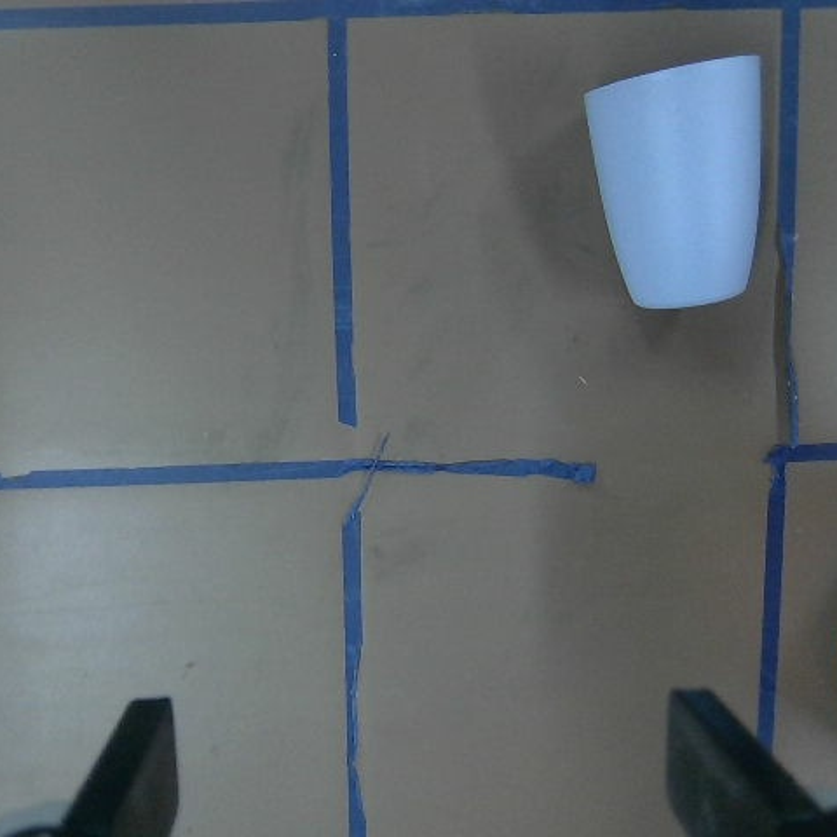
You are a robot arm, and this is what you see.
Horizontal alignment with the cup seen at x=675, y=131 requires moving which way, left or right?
right

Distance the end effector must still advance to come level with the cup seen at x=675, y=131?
0.218 meters more.

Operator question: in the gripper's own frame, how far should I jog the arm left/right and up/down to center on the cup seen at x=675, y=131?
Shift 0.128 meters to the right and 0.165 meters up.

